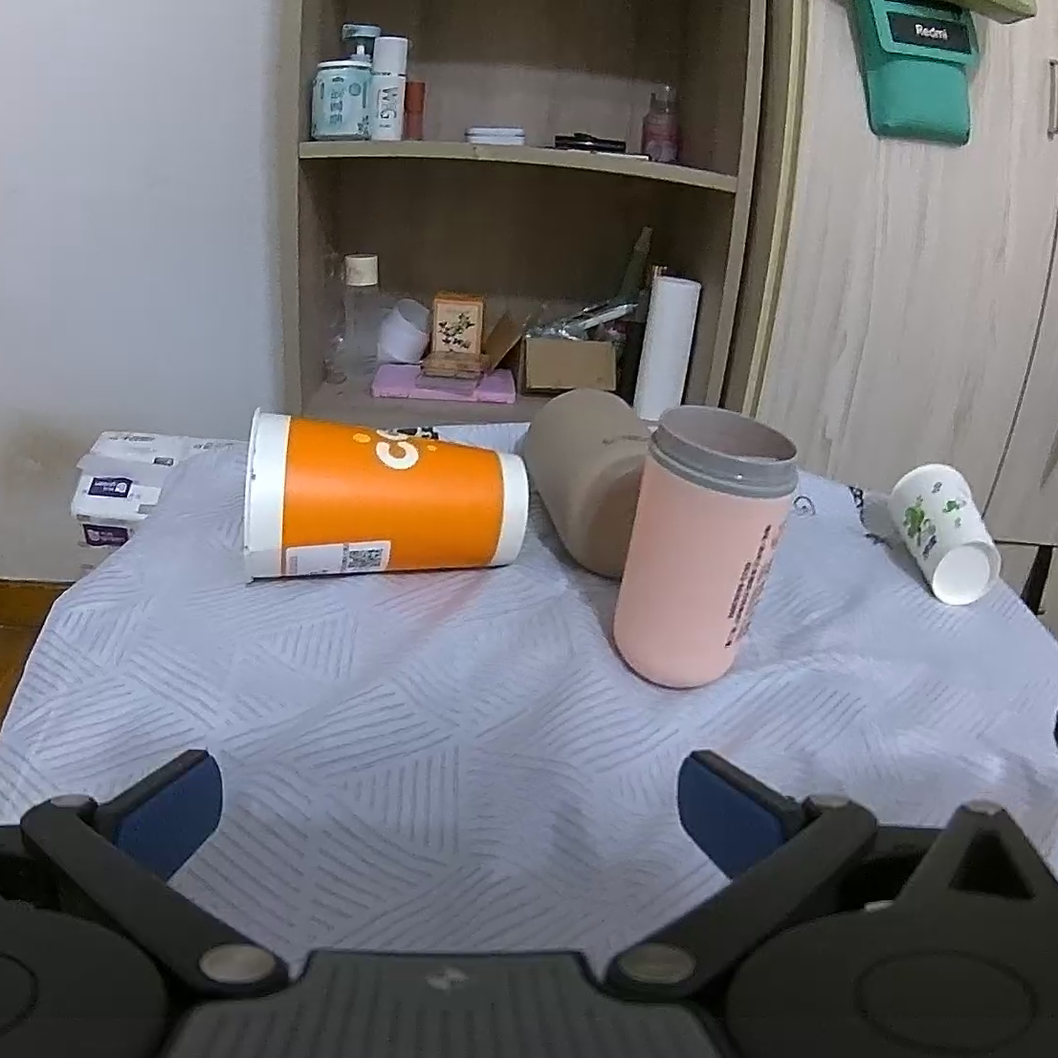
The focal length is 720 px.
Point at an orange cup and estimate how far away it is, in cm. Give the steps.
Location: (340, 498)
Endpoints: (246, 494), (527, 504)
Span in pixels = sqrt((527 - 246)^2 + (504 - 494)^2) = 281 px
Physical span ≈ 13.4 cm
Distance from the camera = focal length * physical span / span in pixels = 720 * 13.4 / 281 = 34.3 cm
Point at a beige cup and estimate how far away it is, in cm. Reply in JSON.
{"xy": [584, 447], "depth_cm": 35.7}
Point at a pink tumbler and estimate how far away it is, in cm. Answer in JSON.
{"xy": [717, 481], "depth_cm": 24.1}
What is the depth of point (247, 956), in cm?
6.1
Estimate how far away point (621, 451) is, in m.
0.342
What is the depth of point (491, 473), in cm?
34.4
